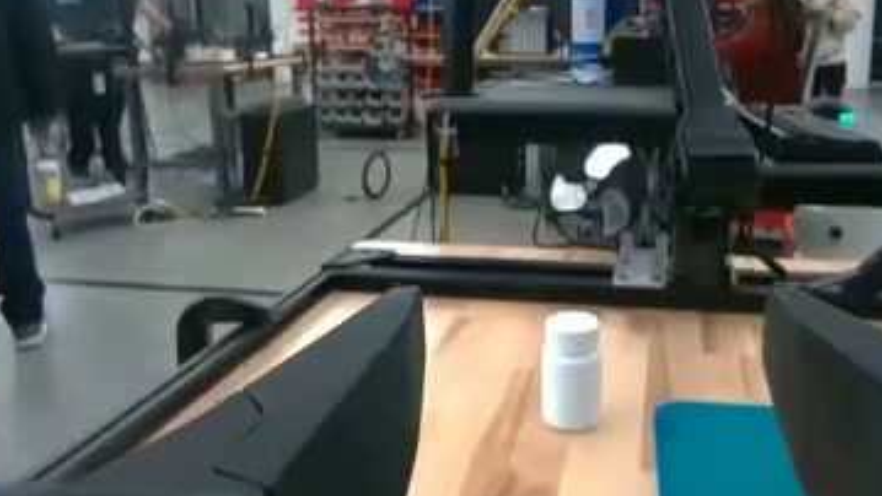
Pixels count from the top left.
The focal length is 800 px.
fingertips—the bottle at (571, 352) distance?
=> 40.5 centimetres
